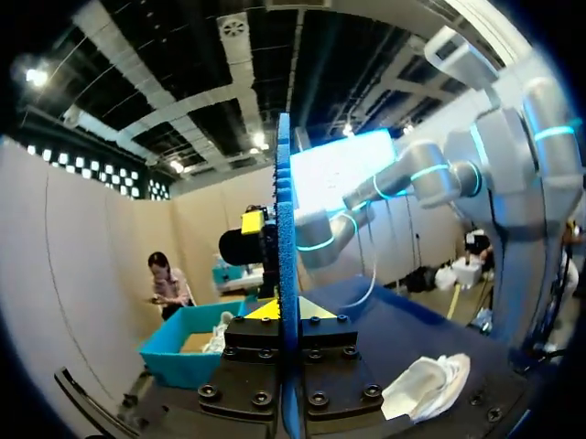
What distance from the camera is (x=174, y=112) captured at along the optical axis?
318.1cm

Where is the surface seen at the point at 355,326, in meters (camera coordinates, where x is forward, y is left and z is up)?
(0.601, -0.232, -0.367)

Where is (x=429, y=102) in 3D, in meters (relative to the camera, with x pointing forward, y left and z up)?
(3.740, -4.080, 3.569)

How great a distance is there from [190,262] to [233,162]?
4.210 m

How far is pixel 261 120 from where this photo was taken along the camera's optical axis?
446.8 cm

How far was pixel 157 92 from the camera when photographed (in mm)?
2459

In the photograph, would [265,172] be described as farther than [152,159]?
No

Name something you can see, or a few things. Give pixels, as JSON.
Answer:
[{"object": "shoe", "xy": [426, 385]}, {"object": "insole", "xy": [285, 257]}]

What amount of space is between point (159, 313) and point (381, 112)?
6661 mm

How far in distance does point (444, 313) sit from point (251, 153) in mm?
5918

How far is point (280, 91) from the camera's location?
141.76 inches

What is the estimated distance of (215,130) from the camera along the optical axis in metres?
4.352

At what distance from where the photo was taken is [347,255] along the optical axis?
224.9 cm

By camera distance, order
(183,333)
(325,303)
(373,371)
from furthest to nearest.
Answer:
1. (325,303)
2. (183,333)
3. (373,371)

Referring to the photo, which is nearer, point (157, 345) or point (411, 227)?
point (157, 345)

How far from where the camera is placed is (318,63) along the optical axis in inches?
113.54

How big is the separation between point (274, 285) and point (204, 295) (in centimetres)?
264.7

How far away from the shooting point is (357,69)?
3.082 m
